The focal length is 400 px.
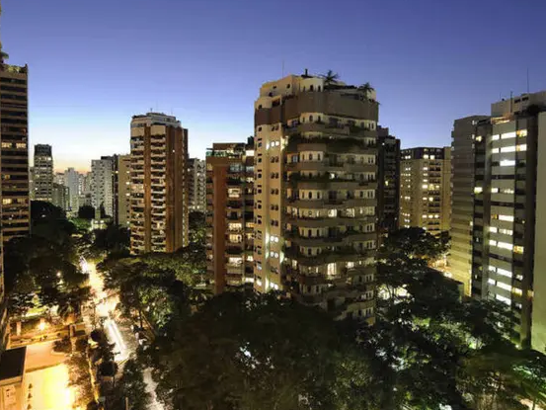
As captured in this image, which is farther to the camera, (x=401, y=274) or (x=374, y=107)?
(x=401, y=274)

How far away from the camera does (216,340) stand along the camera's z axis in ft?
107

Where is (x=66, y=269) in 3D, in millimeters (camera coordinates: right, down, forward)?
(-33986, 10523, 69570)

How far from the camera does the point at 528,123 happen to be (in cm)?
5101

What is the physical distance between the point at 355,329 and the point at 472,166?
1883 inches

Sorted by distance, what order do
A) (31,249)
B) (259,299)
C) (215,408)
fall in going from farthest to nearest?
(31,249)
(259,299)
(215,408)

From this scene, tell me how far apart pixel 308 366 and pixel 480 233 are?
42768mm

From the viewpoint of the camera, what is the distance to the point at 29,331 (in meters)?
62.7

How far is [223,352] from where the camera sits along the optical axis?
32.1 meters

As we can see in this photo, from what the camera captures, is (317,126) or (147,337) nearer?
(317,126)

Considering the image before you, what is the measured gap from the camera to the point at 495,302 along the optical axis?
52.7 m

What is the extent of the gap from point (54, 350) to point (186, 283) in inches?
1096

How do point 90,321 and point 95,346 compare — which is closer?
point 95,346

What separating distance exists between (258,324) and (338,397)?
910 centimetres

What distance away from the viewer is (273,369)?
103 ft

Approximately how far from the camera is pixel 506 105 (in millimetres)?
59561

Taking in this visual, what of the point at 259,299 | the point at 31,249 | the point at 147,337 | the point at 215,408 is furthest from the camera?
the point at 31,249

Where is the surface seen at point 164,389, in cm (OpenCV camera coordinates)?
(-915, 1568, 3551)

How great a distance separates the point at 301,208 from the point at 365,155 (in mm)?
10880

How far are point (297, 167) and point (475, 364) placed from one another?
2709 cm

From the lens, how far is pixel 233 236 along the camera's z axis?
66.3 meters

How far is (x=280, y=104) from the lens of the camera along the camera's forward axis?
53.3m

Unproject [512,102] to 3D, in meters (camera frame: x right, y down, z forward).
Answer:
(36.12, -15.47, 57.74)
